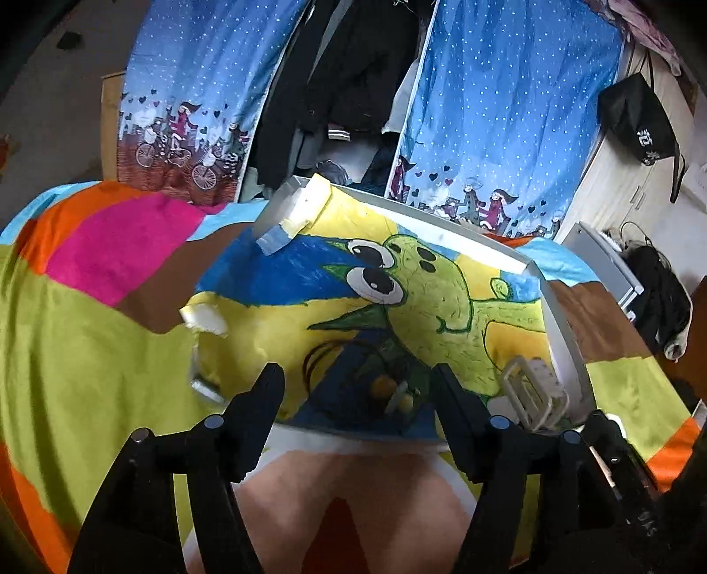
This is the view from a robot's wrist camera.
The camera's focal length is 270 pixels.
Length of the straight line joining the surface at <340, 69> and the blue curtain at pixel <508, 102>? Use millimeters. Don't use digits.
four hundred ninety-six millimetres
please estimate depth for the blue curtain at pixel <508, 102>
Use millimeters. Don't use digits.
five hundred forty-six millimetres
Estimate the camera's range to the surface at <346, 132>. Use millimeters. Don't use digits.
seven hundred seventy-five millimetres
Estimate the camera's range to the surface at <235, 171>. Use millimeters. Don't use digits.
seven hundred forty-seven millimetres
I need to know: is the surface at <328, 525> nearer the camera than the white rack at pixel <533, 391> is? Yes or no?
yes
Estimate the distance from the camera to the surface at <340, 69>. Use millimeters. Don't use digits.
five hundred forty-one millimetres
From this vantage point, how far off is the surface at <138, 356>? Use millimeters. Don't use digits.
one hundred sixty-one millimetres
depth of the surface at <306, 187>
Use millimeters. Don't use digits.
two hundred sixty-six millimetres
